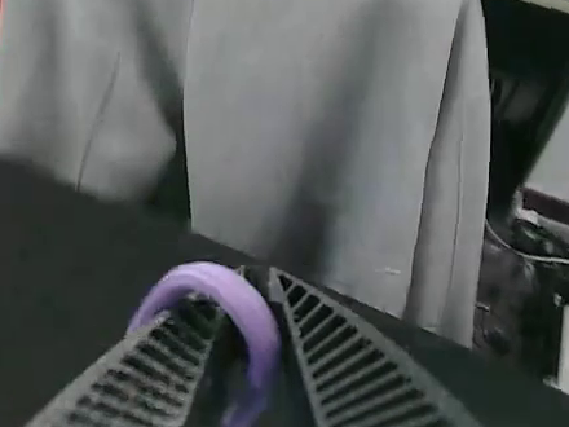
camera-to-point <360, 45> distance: 58.1 cm
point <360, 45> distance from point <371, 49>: 1.4 cm
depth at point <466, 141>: 63.4 cm
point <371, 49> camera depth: 58.7 cm
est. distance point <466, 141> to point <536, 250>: 116.6 cm
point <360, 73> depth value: 60.6 cm
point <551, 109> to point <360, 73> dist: 127.4 cm
